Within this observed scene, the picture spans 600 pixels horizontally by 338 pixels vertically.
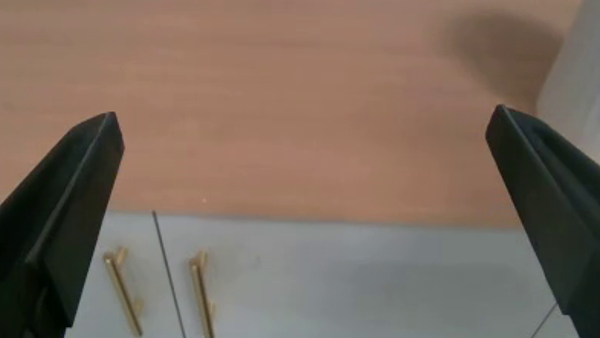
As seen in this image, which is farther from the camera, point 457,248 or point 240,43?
point 240,43

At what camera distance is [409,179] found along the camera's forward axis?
0.441 metres

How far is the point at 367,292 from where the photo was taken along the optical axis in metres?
0.515

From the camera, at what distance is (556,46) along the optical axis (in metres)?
0.625

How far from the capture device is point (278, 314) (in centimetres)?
55.5

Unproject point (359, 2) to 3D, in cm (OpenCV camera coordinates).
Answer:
(8.3, -23.7, 69.5)

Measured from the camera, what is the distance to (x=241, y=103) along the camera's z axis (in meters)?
0.506

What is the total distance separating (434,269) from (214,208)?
222 mm

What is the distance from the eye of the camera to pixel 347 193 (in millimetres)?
425

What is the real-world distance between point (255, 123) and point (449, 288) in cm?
25.5

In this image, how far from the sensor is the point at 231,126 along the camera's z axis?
1.563ft

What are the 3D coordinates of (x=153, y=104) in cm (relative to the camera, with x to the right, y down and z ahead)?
(-15.1, -6.6, 49.4)

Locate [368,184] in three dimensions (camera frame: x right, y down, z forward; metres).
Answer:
(0.058, 0.013, 0.433)

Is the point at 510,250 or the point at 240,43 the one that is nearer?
the point at 510,250

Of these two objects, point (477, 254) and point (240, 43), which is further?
point (240, 43)

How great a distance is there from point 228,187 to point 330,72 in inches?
8.19

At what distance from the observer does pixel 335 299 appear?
52.7 centimetres

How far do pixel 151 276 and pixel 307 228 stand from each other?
184 mm

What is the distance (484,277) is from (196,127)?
316 millimetres

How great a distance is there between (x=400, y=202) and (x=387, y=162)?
4.7cm

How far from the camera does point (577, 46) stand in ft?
1.414
